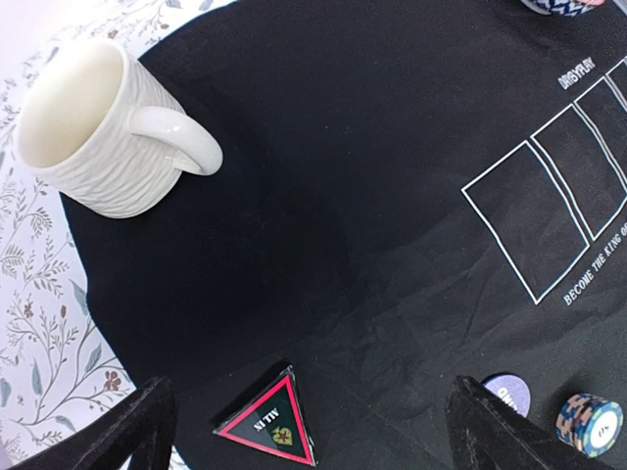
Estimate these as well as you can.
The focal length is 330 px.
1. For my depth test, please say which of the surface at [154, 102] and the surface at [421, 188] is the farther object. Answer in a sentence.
Of the surface at [154, 102] and the surface at [421, 188], the one with the larger depth is the surface at [421, 188].
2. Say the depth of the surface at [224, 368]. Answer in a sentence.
The surface at [224, 368] lies at roughly 19.1 cm from the camera.
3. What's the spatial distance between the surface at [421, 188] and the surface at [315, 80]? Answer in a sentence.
The 3D distance between the surface at [421, 188] and the surface at [315, 80] comes to 10.7 cm.
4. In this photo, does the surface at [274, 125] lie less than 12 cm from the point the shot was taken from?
No.
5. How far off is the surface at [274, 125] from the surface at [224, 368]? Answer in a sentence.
The straight-line distance between the surface at [224, 368] and the surface at [274, 125] is 16.2 cm.
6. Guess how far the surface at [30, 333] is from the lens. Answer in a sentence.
The distance between the lens and the surface at [30, 333] is 20.4 cm.
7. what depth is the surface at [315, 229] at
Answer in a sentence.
Looking through the camera, the surface at [315, 229] is about 20.4 cm away.
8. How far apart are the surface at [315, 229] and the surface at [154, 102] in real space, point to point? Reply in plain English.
Straight-line distance, the surface at [315, 229] to the surface at [154, 102]: 12.3 cm.
